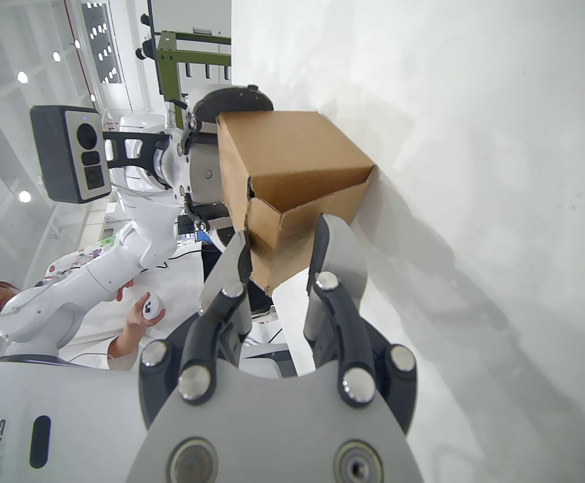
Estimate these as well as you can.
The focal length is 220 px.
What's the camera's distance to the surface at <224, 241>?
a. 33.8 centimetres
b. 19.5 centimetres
b
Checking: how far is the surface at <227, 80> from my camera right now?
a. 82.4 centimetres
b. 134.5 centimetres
b
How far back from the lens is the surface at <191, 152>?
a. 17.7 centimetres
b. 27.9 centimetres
a
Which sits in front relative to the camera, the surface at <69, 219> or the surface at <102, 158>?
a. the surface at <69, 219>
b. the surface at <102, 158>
b
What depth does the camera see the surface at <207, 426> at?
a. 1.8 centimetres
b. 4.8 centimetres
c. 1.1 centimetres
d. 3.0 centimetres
b
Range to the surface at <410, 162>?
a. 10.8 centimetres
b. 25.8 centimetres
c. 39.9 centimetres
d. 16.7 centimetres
a
